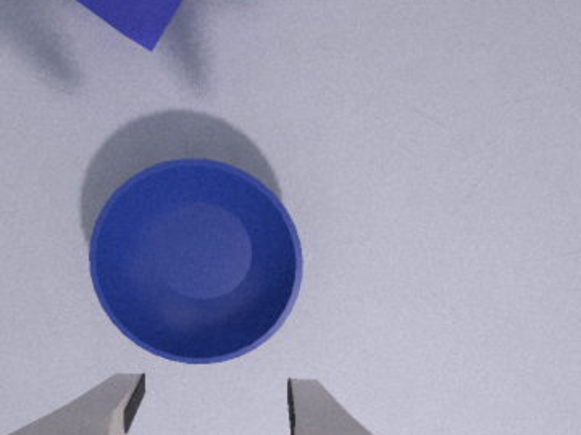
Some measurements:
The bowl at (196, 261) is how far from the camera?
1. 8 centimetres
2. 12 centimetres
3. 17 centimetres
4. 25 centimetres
4.

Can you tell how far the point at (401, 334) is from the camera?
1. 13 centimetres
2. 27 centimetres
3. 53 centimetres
2.

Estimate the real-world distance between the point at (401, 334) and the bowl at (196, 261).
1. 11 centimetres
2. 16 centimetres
1.

